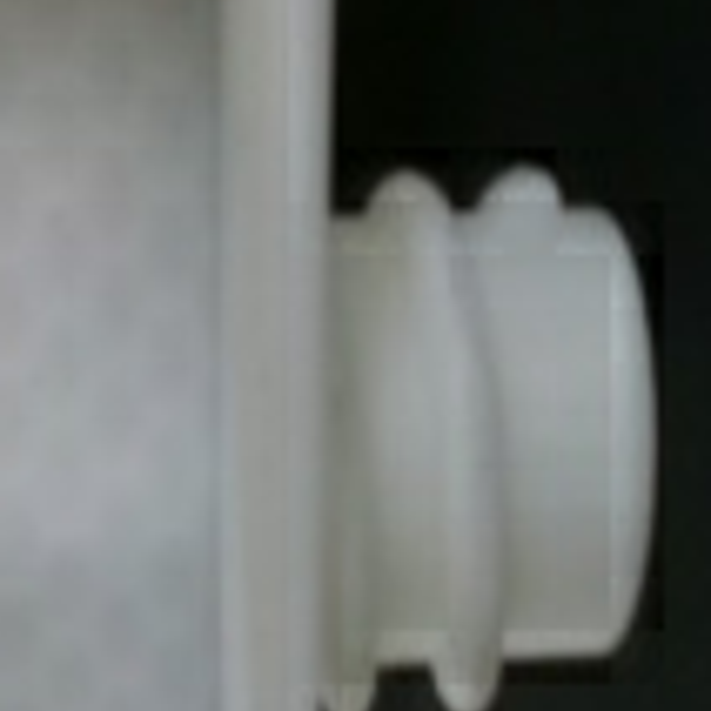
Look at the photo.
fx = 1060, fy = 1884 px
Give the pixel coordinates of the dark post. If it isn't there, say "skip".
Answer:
skip
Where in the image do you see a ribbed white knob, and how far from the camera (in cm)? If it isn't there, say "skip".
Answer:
(493, 446), 7.8 centimetres
